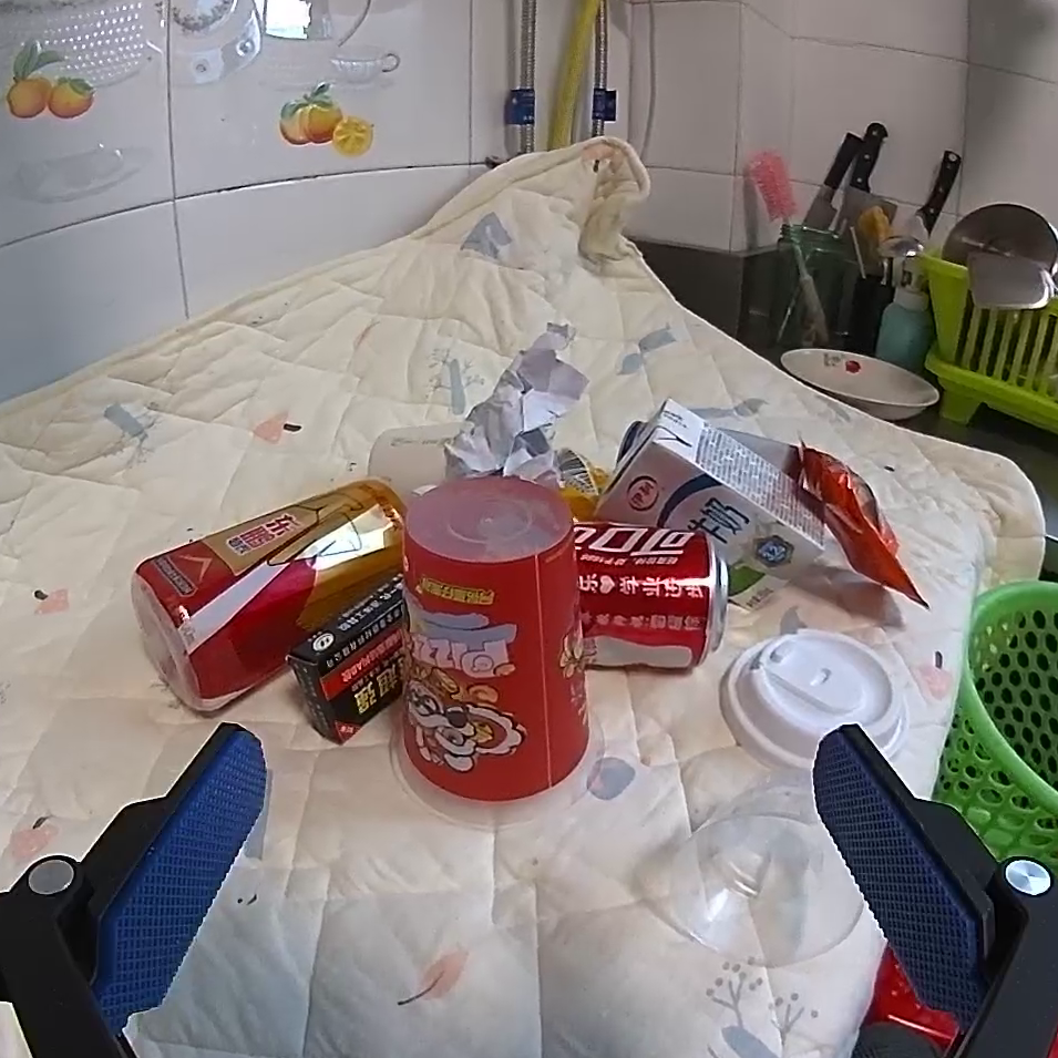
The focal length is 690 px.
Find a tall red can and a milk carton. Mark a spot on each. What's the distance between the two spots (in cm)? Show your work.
Tall red can: at (493, 685), depth ≈ 22.1 cm
Milk carton: at (685, 470), depth ≈ 32.1 cm
Difference in the image plane ≈ 11.7 cm
Depth difference = 32.1 - 22.1 = 10.0 cm
Distance = √(difference in the image plane² + depth difference²) = √(11.7² + 10.0²) = 15.4 cm
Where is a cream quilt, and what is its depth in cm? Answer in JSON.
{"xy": [425, 1040], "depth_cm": 17.2}
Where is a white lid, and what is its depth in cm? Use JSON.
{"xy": [795, 690], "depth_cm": 28.8}
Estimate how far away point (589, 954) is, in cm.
20.1
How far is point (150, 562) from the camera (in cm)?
27.5
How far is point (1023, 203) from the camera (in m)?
0.711
